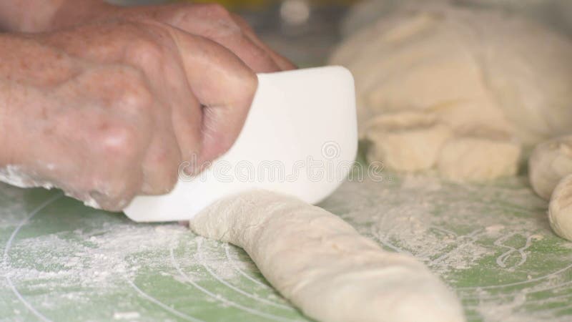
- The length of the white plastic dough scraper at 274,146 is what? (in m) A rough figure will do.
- The longest measurement of the white plastic dough scraper at 274,146 is around 0.12 meters.
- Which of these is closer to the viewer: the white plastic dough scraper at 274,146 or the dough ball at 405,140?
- Weighing the white plastic dough scraper at 274,146 against the dough ball at 405,140 for camera distance, the nearer is the white plastic dough scraper.
